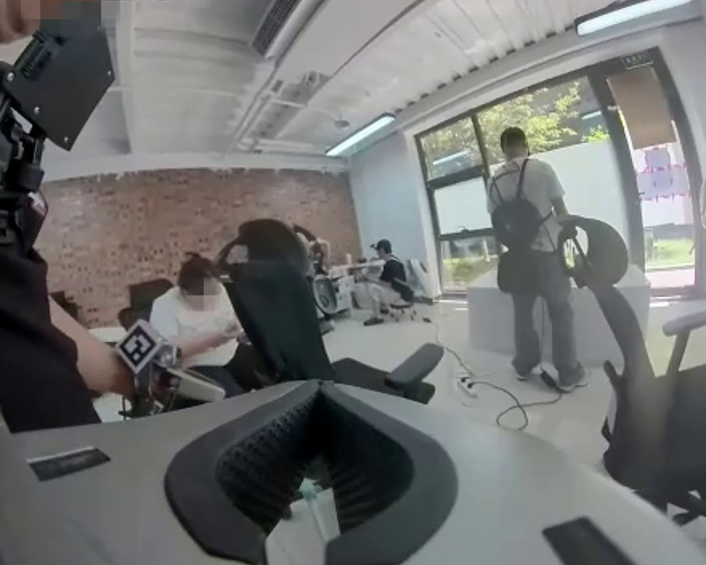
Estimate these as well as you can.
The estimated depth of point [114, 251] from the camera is 110 inches.
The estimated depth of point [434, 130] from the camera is 183 inches.
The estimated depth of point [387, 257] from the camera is 174 inches.
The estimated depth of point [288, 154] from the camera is 194 inches.
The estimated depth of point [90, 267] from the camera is 100 inches.
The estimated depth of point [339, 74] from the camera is 102 inches.
